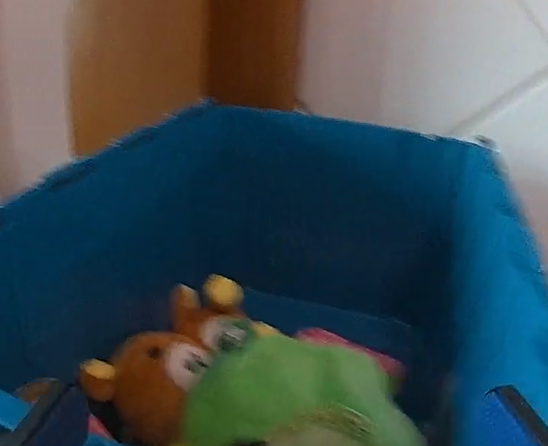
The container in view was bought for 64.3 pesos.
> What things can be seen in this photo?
A blue bin holds a brown plush toy with yellow parts, a green plush and something pink, with a brown surface and a white surface behind it.
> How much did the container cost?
64.3 pesos
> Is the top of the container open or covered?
The top of the container is open.
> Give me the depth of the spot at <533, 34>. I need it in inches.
around 22.9 in
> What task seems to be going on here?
Moving soft toys in or out of a bin
